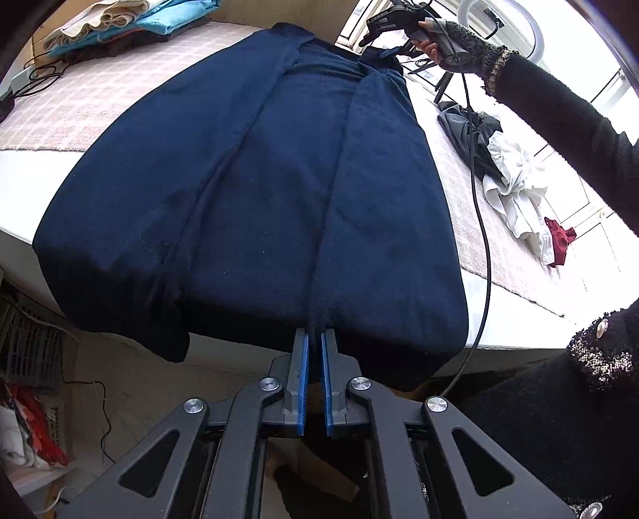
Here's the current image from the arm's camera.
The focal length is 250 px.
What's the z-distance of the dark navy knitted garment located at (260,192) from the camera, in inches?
5.3
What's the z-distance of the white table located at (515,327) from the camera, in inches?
8.3
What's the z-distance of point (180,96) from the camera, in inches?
5.4
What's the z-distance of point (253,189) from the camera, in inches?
5.2
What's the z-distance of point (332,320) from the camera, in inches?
4.6
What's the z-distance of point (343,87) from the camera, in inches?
9.3
